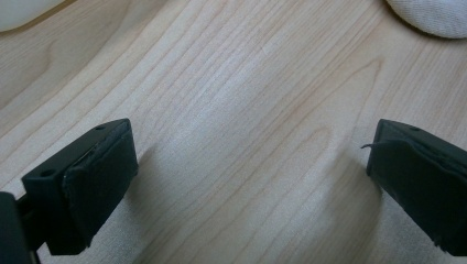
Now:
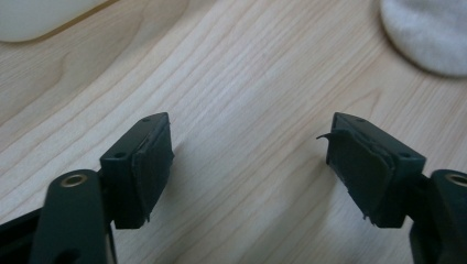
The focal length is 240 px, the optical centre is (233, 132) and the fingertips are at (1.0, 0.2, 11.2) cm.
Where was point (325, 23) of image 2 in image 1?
out of view
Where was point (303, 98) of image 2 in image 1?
[303, 71]
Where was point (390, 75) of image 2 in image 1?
[391, 42]
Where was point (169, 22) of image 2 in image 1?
[158, 3]
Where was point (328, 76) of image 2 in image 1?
[328, 47]
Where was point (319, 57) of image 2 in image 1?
[317, 29]
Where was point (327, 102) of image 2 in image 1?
[329, 74]
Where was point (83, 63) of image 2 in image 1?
[70, 50]
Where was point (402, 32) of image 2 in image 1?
out of view
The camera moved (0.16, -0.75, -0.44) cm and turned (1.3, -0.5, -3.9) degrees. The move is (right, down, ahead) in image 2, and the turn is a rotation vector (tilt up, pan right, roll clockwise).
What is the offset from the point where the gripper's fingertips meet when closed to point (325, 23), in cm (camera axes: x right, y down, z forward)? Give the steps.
Match in image 1: out of view, so can't triangulate
Depth by eye ~ 14.0 cm
Right of the camera = (x - centre x) * depth / focal length = (325 - 233) * 14.0 / 240 = 5.4 cm
Down from the camera = (y - centre y) * depth / focal length = (23 - 132) * 14.0 / 240 = -6.4 cm
Offset = (right, down, depth) - fingertips = (5.4, -6.4, 14.0) - (1.0, 0.2, 11.2) = (4.4, -6.6, 2.8) cm
Would closing now pinch that exact spot? no
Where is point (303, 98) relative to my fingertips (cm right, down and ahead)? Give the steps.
Match in image 1: (303, 71)
Lens distortion: small
With the camera's turn undone = (303, 71) rotated by (-1.3, 0.5, 3.9) degrees = (309, 82)
Parallax in y = 82 - 98 = -16 px
Pixels from centre = 82 - 132 = -50 px
Depth = (focal length * move down - pixels from centre * move ahead) / parallax = (240 * (-0.75) - (-50) * (-0.44)) / (-16) = (-180 - 22) / (-16) = -202 / (-16) = 12.6 cm
Right of the camera = (x - centre x) * depth / focal length = (303 - 233) * 12.6 / 240 = 3.7 cm
Down from the camera = (y - centre y) * depth / focal length = (98 - 132) * 12.6 / 240 = -1.8 cm
Offset = (right, down, depth) - fingertips = (3.7, -1.8, 12.6) - (1.0, 0.2, 11.2) = (2.7, -2.0, 1.4) cm
Would closing now pinch that exact spot? no
